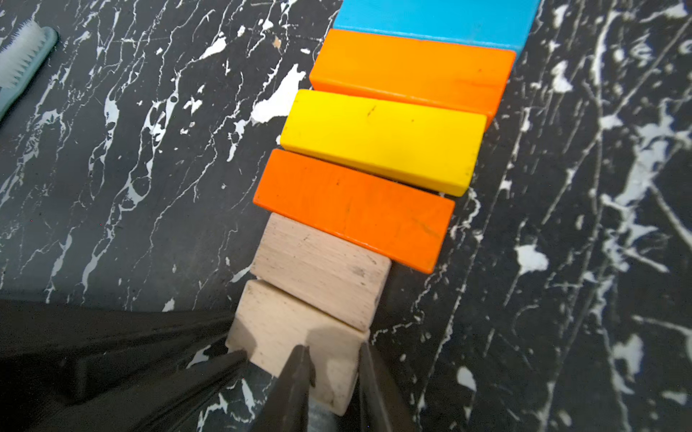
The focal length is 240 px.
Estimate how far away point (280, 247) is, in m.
0.106
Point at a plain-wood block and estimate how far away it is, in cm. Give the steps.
Location: (325, 270)
Opposite edges: (258, 247), (379, 296)
Size in the image = sqrt((379 - 258)**2 + (296 - 247)**2) = 131 px
Actual size ~ 5.7 cm
Distance from the camera = focal length * actual size / size in the image = 240 * 5.7 / 131 = 10.4 cm
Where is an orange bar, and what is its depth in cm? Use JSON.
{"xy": [383, 215], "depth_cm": 9.8}
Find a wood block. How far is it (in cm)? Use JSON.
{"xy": [414, 144], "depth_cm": 9.9}
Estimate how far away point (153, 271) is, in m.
0.147
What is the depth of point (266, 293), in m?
0.103
